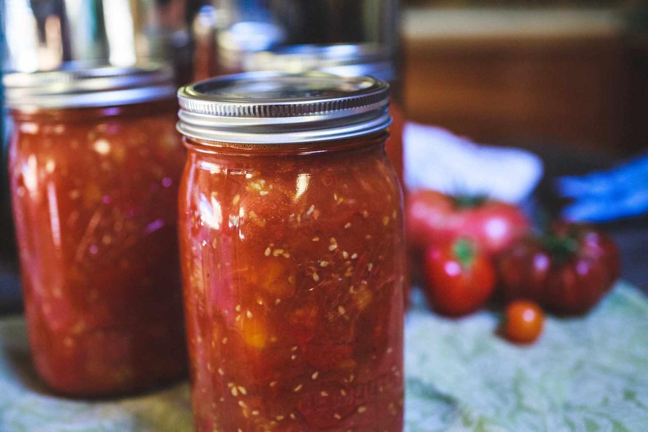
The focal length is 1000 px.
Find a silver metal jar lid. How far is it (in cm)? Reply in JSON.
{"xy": [282, 108], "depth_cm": 41.9}
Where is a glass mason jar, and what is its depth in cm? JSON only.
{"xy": [97, 226], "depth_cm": 50.3}
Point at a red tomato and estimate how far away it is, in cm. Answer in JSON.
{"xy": [462, 221], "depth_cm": 75.5}
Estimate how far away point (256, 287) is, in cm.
43.6
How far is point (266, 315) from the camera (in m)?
0.438
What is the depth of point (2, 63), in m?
0.602
